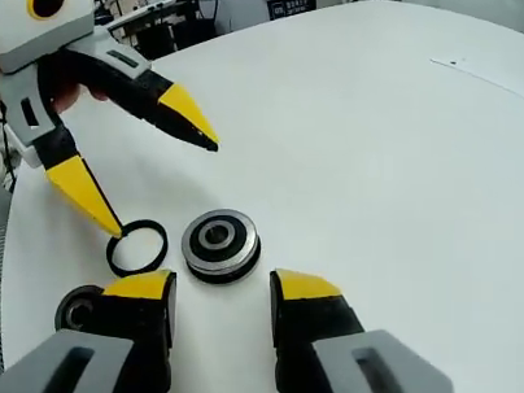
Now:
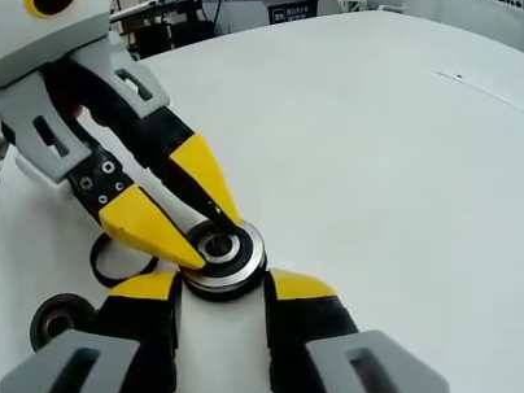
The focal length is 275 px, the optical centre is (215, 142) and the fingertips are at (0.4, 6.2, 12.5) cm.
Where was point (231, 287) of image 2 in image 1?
[227, 269]
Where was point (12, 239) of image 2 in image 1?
[34, 239]
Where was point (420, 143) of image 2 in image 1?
[413, 132]
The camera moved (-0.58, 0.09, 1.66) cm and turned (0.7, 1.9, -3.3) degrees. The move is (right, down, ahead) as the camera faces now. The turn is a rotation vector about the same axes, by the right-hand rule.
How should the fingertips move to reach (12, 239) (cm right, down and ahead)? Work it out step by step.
In image 1: (34, 239)
Lens distortion: too large to triangulate
Depth by eye: about 16.6 cm
Right of the camera: about -16.3 cm
Down from the camera: about 7.7 cm
From the fingertips = (right, down, depth) - fingertips = (-16.3, 7.7, 16.6) - (0.4, 6.2, 12.5) = (-16.7, 1.5, 4.1) cm
If I closed now, would that point be between the fingertips? no
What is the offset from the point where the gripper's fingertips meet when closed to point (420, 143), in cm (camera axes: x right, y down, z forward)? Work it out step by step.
In image 1: (413, 132)
Lens distortion: too large to triangulate
Depth by eye: about 18.3 cm
Right of the camera: about 17.2 cm
Down from the camera: about 0.0 cm
From the fingertips = (right, down, depth) - fingertips = (17.2, 0.0, 18.3) - (0.4, 6.2, 12.5) = (16.8, -6.2, 5.8) cm
If I closed now, would that point be between the fingertips? no
